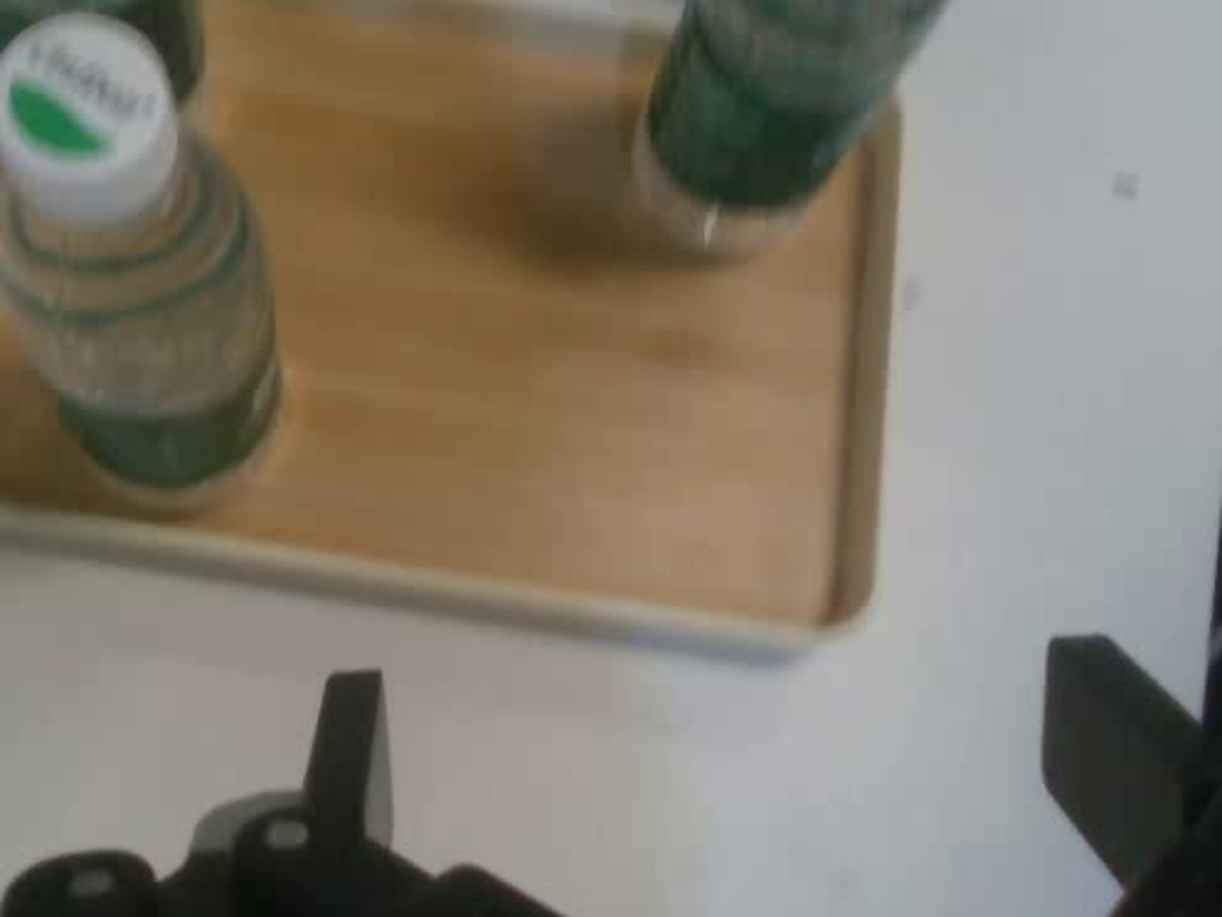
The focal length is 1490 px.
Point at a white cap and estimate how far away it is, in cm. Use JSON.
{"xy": [80, 104], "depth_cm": 26.3}
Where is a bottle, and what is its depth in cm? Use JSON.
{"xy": [129, 264], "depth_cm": 29.4}
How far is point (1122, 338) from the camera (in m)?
0.478
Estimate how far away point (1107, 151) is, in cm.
49.8
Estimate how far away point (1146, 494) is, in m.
0.463
